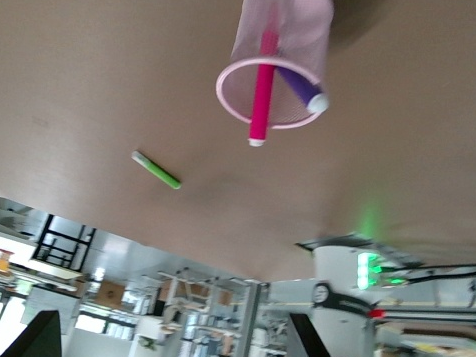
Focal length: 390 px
Q: I need to point straight at the pink holder at [286, 14]. How much left/right, how much up/down?
A: Right by 0.078 m; up by 0.174 m
Q: What is the forward (approach-axis) distance from the jaw tips to the pink holder at [286, 14]?
A: 0.162 m
